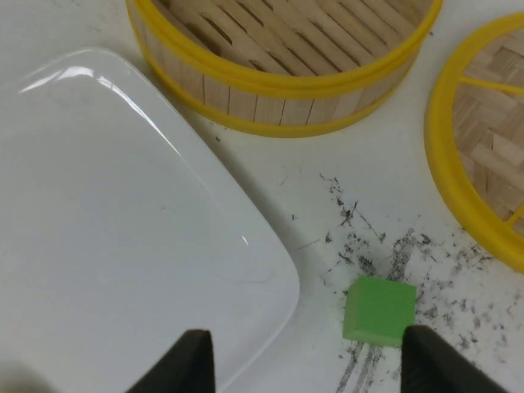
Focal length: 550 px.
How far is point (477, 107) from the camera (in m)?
0.398
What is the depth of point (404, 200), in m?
0.392
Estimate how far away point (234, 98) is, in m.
0.362
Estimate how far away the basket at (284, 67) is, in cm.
38.5
